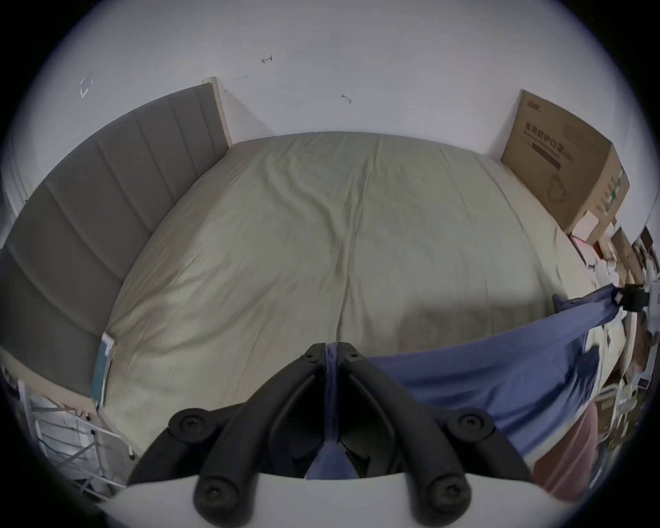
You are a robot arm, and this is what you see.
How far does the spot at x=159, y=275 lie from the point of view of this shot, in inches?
12.4 inches
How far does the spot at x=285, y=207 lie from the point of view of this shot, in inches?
16.4 inches
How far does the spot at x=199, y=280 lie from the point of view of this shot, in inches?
12.1 inches
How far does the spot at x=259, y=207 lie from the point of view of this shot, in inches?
16.6 inches
